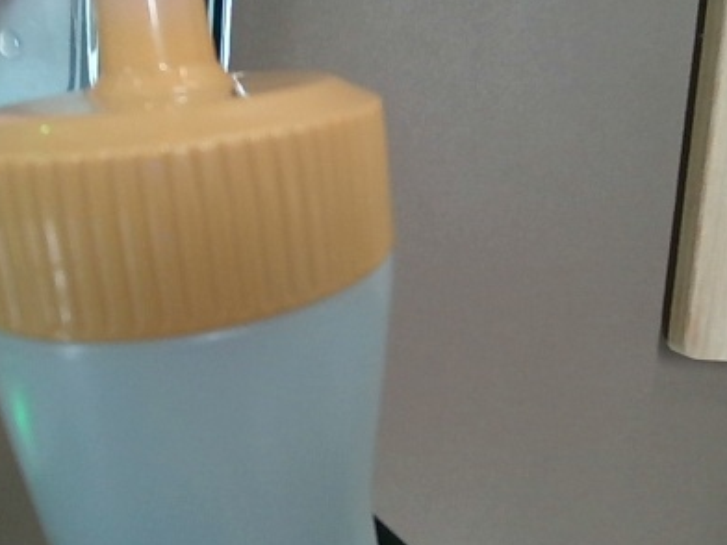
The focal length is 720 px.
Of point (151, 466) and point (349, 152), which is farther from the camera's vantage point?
point (349, 152)

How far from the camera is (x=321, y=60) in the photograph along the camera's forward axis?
303 millimetres

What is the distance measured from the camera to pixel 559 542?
0.344 meters

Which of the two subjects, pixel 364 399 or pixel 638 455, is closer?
pixel 364 399

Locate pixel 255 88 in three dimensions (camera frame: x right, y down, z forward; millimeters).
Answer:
(-42, -71, 271)

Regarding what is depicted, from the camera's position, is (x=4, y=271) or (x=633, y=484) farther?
(x=633, y=484)

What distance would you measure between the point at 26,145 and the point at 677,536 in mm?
361

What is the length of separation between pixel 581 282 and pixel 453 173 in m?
0.076

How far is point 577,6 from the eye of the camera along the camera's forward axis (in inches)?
12.14

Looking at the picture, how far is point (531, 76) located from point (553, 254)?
7.8cm

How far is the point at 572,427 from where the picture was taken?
0.336 meters

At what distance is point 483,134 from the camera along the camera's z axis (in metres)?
0.313

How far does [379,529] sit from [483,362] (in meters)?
0.202

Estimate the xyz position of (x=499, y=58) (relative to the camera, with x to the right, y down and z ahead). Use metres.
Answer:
(0.058, -0.092, 0.309)

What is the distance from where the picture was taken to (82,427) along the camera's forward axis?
3.17 inches

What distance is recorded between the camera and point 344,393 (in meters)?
0.291

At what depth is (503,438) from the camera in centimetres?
33.4

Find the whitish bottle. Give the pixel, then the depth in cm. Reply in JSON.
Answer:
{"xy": [191, 440], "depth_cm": 8.1}
